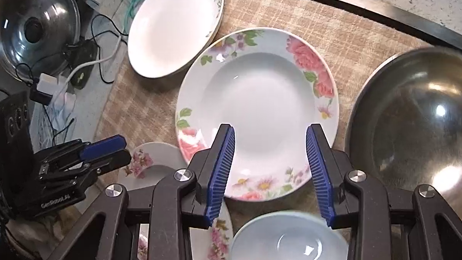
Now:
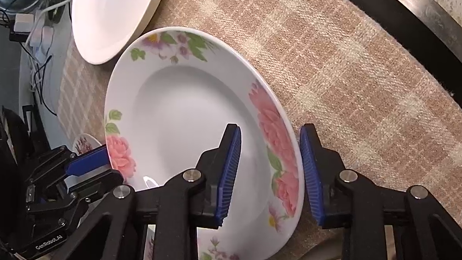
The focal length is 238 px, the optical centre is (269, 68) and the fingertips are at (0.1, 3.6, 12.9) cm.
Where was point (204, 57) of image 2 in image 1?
[255, 43]
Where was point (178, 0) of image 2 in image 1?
[228, 29]
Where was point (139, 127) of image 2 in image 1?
[206, 118]
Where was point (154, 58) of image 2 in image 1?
[219, 58]
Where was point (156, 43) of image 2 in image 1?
[221, 47]
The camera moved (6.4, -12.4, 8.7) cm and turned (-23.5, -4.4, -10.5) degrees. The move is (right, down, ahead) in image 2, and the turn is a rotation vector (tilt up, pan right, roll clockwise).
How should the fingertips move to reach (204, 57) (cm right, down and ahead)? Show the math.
In image 1: (255, 43)
Lens distortion: small
Corrected for the turn = (255, 43) rotated by (23.5, 4.4, 10.5) degrees = (288, -67)
Disparity in y = -67 − 57 = -124 px
Pixels from centre = -67 − 68 = -135 px
Depth = (focal length × move down − pixels from centre × move ahead) / disparity = (238 × (-12.4) − (-135) × 8.7) / (-124) = (-2951.2 − (-1174.5)) / (-124) = -1776.7 / (-124) = 14.3 cm
Right of the camera ≈ -4.1 cm
Down from the camera ≈ -0.7 cm
Offset = (right, down, depth) − fingertips = (-4.1, -0.7, 14.3) − (0.1, 3.6, 12.9) = (-4.2, -4.3, 1.4) cm
Between the fingers? no
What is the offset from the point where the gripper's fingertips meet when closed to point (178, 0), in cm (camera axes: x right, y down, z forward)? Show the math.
In image 1: (228, 29)
Lens distortion: significant, but it mostly cancels in the depth
Corrected for the turn = (228, 29) rotated by (23.5, 4.4, 10.5) degrees = (260, -91)
Disparity in y = -91 − 0 = -91 px
Pixels from centre = -91 − 68 = -159 px
Depth = (focal length × move down − pixels from centre × move ahead) / disparity = (238 × (-12.4) − (-159) × 8.7) / (-91) = (-2951.2 − (-1383.3)) / (-91) = -1567.9 / (-91) = 17.2 cm
Right of the camera ≈ -7.3 cm
Down from the camera ≈ -5.4 cm
Offset = (right, down, depth) − fingertips = (-7.3, -5.4, 17.2) − (0.1, 3.6, 12.9) = (-7.4, -9.0, 4.3) cm
Between the fingers? no
